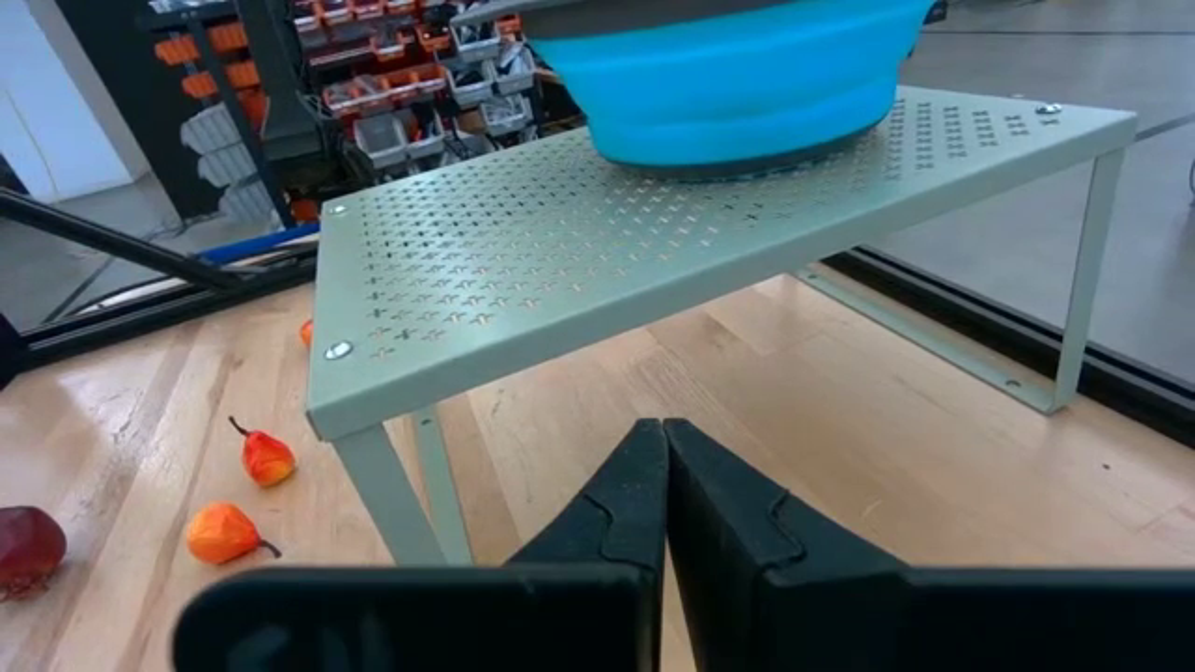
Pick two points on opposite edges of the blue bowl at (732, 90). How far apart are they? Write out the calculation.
Actual size ≈ 12.9 cm
Edge pixels: (583, 109), (899, 66)
Apparent size = √((899 − 583)² + (109 − 66)²) = 319 px
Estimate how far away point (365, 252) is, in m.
0.27
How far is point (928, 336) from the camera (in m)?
0.38
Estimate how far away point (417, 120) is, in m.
2.26
